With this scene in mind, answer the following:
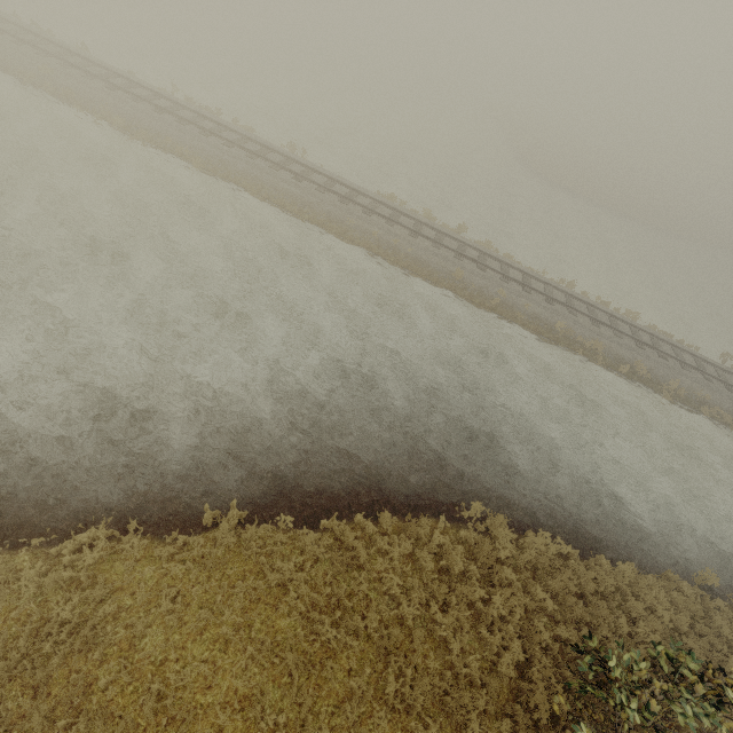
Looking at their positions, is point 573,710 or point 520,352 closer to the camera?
point 573,710

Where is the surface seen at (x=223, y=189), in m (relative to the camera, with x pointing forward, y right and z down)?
(19.02, -7.40, -9.18)

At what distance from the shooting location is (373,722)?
7246mm

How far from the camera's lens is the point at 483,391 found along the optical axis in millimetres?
15031

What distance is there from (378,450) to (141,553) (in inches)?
255

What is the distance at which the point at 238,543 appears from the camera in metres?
8.48

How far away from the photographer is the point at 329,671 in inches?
290

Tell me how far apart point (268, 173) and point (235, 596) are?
19.7m

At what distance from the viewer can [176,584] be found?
25.1 feet

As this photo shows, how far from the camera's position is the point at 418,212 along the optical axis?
77.7 feet

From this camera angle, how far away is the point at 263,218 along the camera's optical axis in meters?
18.4

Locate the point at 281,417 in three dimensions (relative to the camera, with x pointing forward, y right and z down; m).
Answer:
(11.17, -2.60, 1.55)

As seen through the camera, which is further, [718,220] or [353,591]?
[718,220]

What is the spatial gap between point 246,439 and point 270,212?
525 inches

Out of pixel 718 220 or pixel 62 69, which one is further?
pixel 718 220

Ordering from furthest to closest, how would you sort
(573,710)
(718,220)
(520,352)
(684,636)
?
(718,220), (520,352), (684,636), (573,710)

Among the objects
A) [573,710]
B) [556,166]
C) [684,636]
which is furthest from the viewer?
[556,166]

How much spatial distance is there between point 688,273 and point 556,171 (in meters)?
19.7

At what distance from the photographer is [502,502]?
38.3 feet

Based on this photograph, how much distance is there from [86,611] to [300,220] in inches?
687

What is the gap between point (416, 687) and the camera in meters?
7.61
